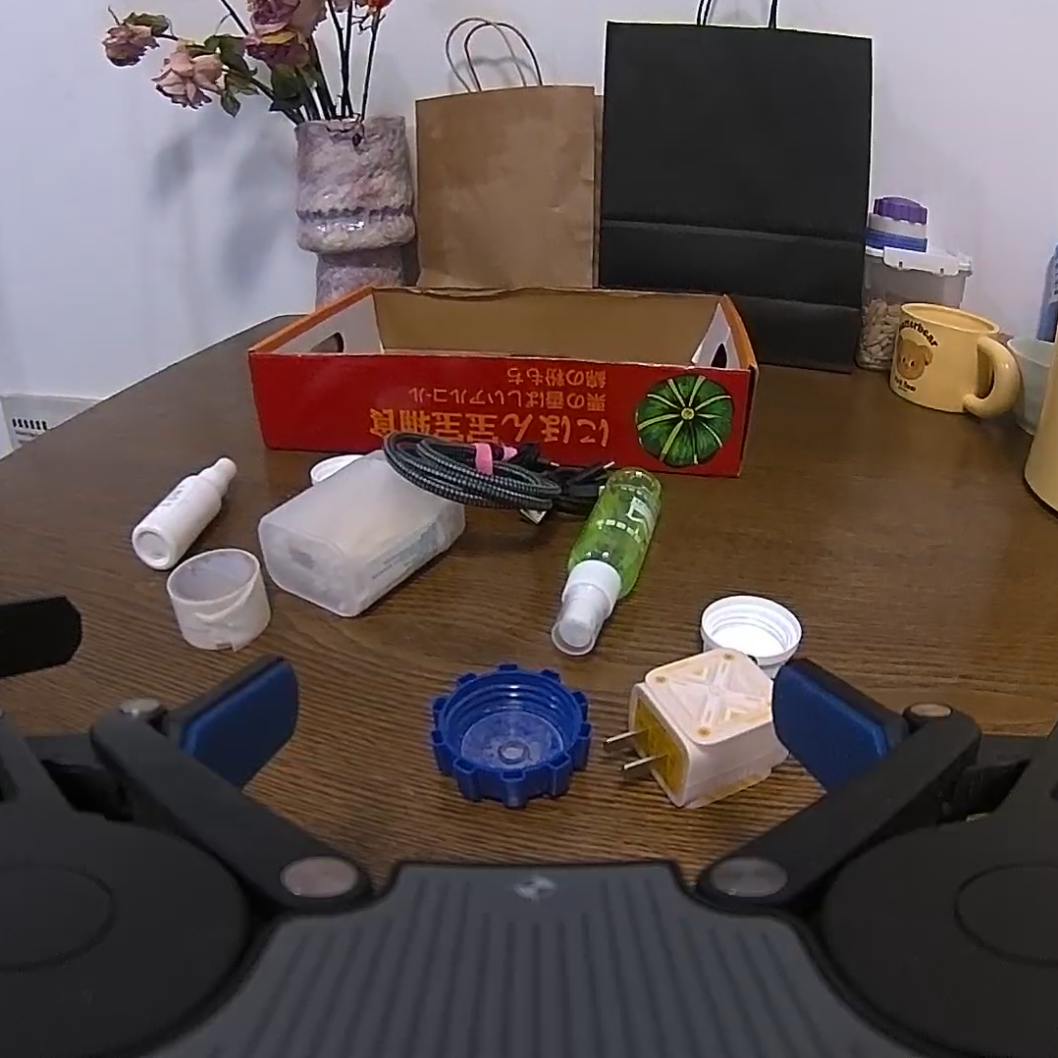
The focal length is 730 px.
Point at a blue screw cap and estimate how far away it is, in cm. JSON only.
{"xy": [511, 733], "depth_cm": 23.9}
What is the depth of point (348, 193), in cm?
69.9
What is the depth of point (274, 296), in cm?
91.5
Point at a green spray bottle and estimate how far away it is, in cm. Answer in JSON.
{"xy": [619, 523], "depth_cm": 33.0}
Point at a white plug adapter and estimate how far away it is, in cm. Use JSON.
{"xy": [708, 729], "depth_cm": 21.1}
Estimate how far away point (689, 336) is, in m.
0.63
